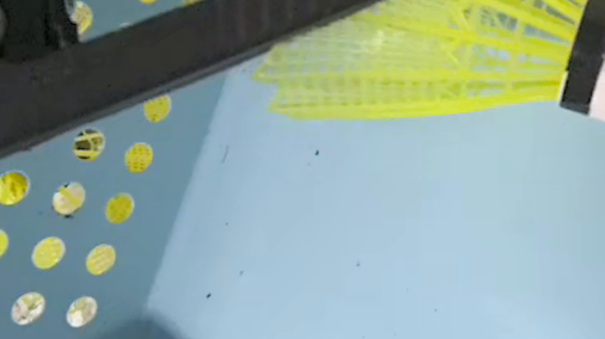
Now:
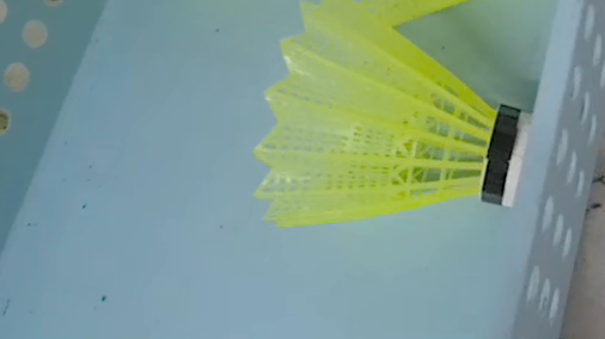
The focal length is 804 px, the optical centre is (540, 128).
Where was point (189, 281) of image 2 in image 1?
[392, 137]
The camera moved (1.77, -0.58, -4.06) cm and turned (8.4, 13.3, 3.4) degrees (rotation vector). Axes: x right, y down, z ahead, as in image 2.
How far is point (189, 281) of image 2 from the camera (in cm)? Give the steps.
Same point in image 1: (392, 137)
Lens distortion: small, but non-square pixels can throw off triangulation
Estimated depth ≈ 24.9 cm
